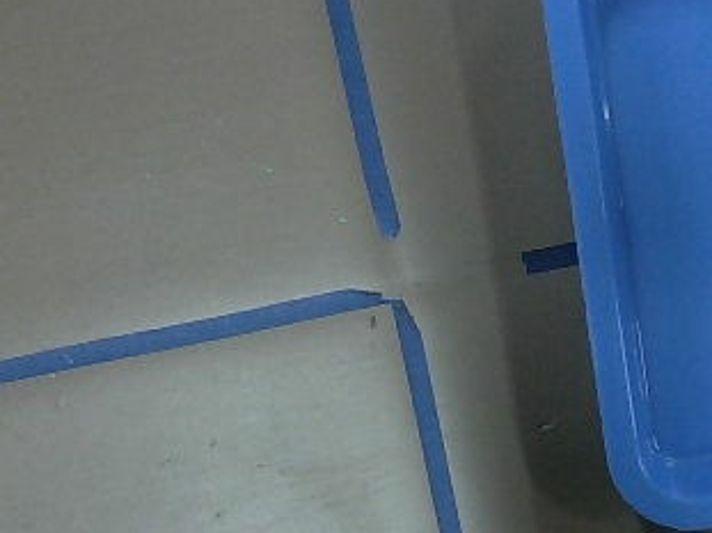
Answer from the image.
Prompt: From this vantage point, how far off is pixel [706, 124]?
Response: 18.0 inches.

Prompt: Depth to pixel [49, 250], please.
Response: 19.2 inches.

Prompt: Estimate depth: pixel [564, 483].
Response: 18.5 inches.

